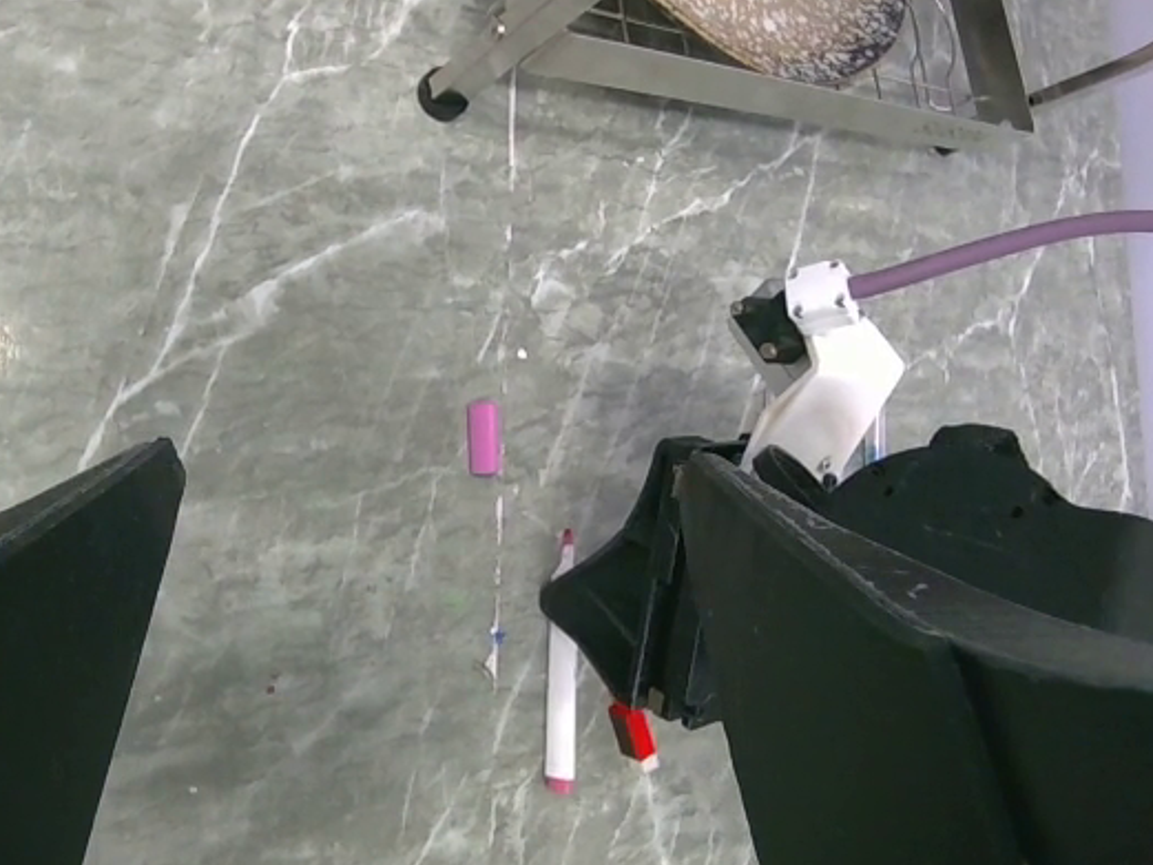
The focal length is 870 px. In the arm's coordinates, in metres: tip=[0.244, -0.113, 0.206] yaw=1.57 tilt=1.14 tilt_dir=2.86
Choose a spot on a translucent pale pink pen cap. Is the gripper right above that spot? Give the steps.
Translucent pale pink pen cap: pixel (483, 417)
Where the gripper would land: (174, 493)
Offset right in the picture: about 0.126 m
Offset up in the picture: about 0.036 m
Picture right, in the arm's axes = (cos(yaw), sin(yaw)) = (cos(1.57), sin(1.57)) = (0.001, 1.000)
Picture up, in the arm's axes = (-sin(yaw), cos(yaw)) = (-1.000, 0.001)
Move = offset right * picture right + offset up * picture up = 0.126 * (0.001, 1.000) + 0.036 * (-1.000, 0.001) = (-0.036, 0.126) m
Goal = tip + move = (0.244, -0.113) + (-0.036, 0.126) = (0.208, 0.013) m
Length of the move = sqrt((-0.036)^2 + 0.126^2) = 0.131 m
Lined up (within 0.02 m)? 0.131 >= 0.02, so no
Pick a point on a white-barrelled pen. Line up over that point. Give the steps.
White-barrelled pen: pixel (563, 653)
Where the gripper would land: (174, 493)
Offset right in the picture: about 0.173 m
Offset up in the picture: about -0.067 m
Picture right, in the arm's axes = (cos(yaw), sin(yaw)) = (cos(1.57), sin(1.57)) = (0.001, 1.000)
Picture up, in the arm's axes = (-sin(yaw), cos(yaw)) = (-1.000, 0.001)
Move = offset right * picture right + offset up * picture up = 0.173 * (0.001, 1.000) + (-0.067) * (-1.000, 0.001) = (0.067, 0.173) m
Goal = tip + move = (0.244, -0.113) + (0.067, 0.173) = (0.311, 0.060) m
Length of the move = sqrt(0.067^2 + 0.173^2) = 0.186 m
Lined up already (within 0.02 m)? 0.186 >= 0.02, so no
